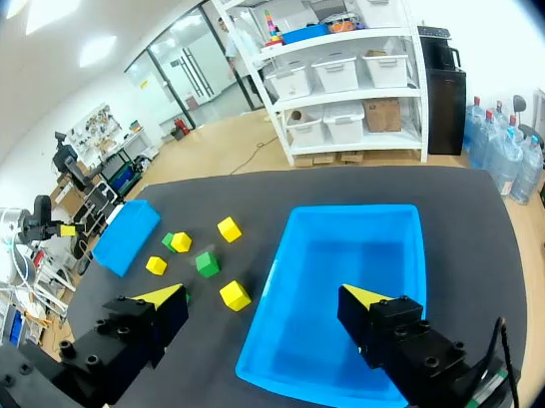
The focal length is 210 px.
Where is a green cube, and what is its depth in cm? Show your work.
Pixel: (208, 265)
Opposite edges: (204, 251), (210, 277)
Size in pixels = sqrt((210 - 204)^2 + (277 - 251)^2) = 27 px
Real size: about 4.7 cm
Distance = focal length * real size / size in pixels = 210 * 4.7 / 27 = 36.6 cm
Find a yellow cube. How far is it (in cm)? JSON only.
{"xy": [233, 296], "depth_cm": 28.2}
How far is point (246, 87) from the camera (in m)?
3.118
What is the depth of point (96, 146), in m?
3.375
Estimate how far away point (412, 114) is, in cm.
129.0
